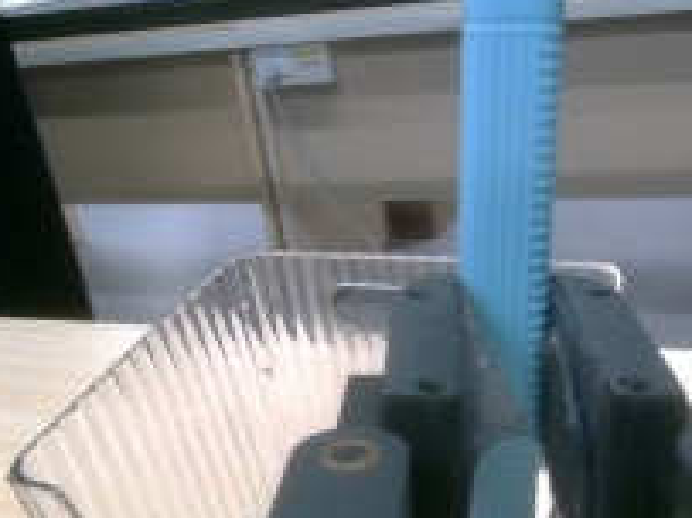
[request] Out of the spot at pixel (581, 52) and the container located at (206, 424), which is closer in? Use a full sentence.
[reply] Measured from the camera, the closer of the spot at pixel (581, 52) and the container located at (206, 424) is the container located at (206, 424).
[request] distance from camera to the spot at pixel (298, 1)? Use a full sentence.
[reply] The camera depth at the spot at pixel (298, 1) is 103.7 cm.
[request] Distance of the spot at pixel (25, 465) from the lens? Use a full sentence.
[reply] The camera sees the spot at pixel (25, 465) at a depth of 15.6 cm.
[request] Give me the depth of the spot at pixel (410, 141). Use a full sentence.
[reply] From where the picture was taken, the spot at pixel (410, 141) is about 151.3 cm away.
